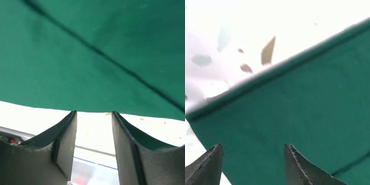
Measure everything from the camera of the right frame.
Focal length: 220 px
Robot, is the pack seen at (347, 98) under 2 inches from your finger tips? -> No
